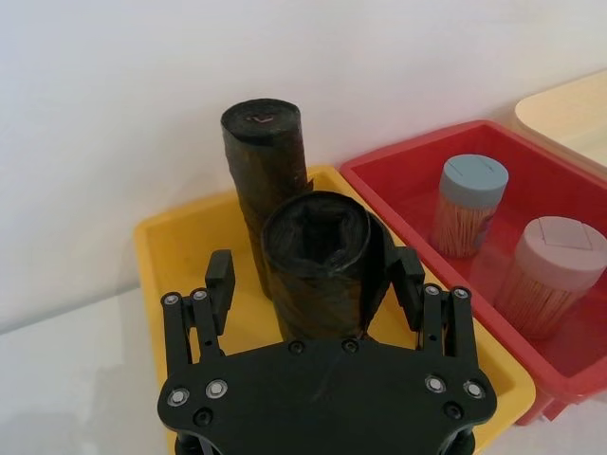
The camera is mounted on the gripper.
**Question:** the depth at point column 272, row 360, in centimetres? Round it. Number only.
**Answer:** 11

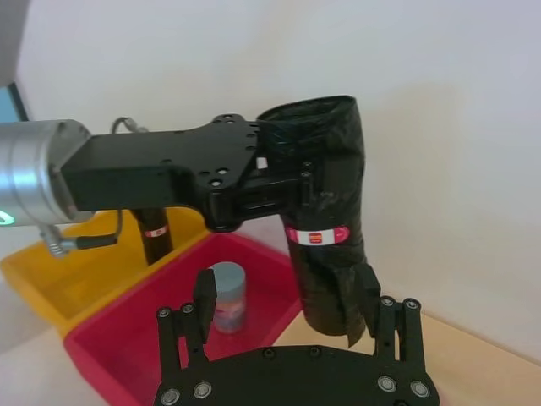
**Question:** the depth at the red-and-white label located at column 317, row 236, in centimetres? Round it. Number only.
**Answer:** 18

